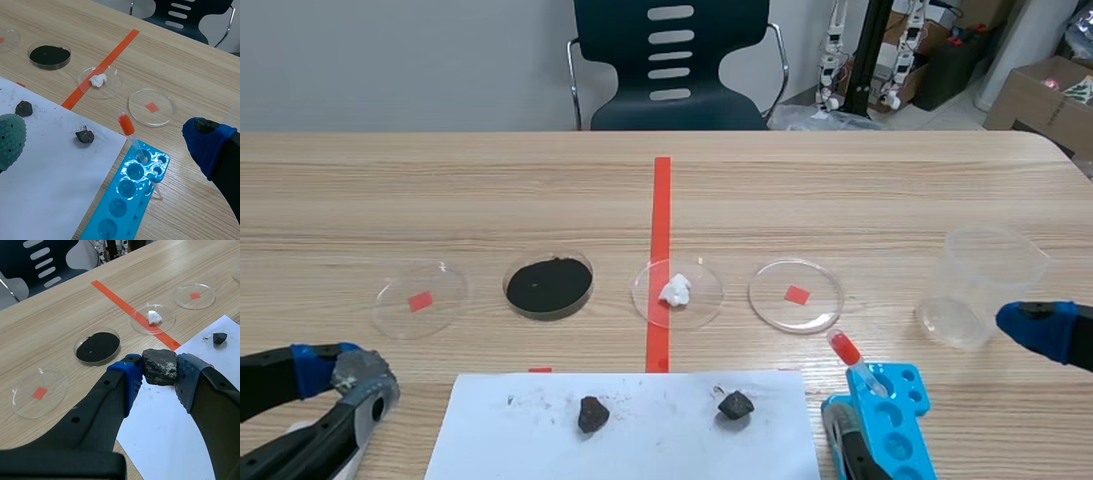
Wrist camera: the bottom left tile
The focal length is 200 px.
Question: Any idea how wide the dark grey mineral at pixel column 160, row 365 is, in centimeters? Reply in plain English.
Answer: Measured across, the dark grey mineral at pixel column 160, row 365 comes to 2.5 centimeters.

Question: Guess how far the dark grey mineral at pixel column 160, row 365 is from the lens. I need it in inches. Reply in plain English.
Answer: In camera coordinates, the dark grey mineral at pixel column 160, row 365 has a depth of 5.4 inches.

